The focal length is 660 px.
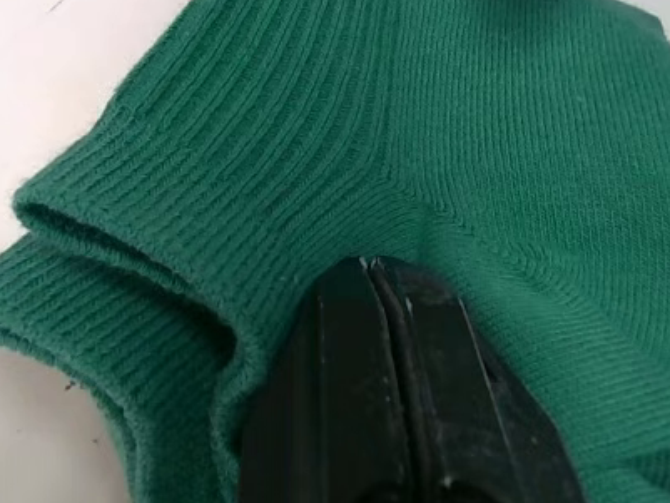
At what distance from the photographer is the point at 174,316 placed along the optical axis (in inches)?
3.17

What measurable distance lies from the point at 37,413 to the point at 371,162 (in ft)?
0.20

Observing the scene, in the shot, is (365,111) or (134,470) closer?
(134,470)

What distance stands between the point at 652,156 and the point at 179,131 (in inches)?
2.97

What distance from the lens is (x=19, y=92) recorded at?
11.6 centimetres

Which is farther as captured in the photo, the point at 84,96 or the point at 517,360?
the point at 84,96

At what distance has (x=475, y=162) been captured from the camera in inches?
4.26

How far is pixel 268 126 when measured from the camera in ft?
0.31

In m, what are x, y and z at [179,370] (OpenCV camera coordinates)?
(-0.019, 0.014, 0.079)

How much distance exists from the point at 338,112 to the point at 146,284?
1.60 inches

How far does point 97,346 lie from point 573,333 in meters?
0.06

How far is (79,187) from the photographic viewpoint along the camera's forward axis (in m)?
0.07

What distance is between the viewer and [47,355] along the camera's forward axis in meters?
0.08

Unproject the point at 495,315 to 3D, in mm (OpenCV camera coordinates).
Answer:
(22, 9, 95)

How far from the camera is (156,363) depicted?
0.08 meters

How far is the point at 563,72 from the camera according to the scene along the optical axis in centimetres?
11.6

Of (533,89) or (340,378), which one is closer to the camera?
(340,378)
